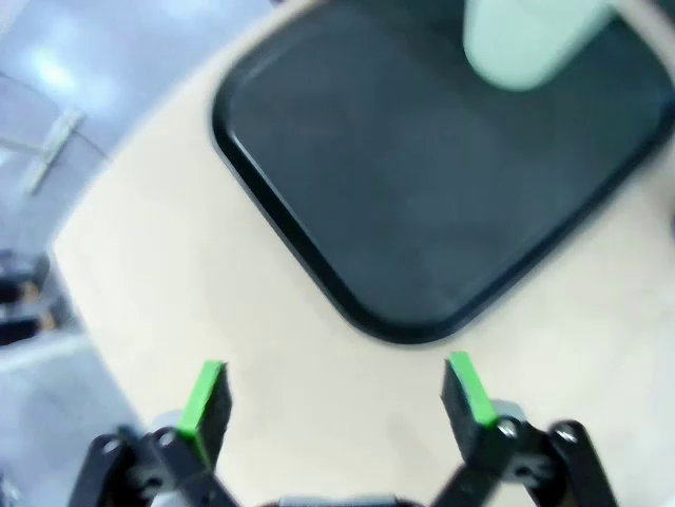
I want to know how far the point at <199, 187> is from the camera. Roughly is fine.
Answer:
0.29 metres.
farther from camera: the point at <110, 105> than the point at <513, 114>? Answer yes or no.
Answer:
Yes
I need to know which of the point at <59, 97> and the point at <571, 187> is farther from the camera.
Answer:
It would be the point at <59, 97>.
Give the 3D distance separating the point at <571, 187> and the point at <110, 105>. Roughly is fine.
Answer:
Estimated: 1.72 metres.
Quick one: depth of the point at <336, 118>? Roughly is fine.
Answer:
Maybe 0.26 metres.
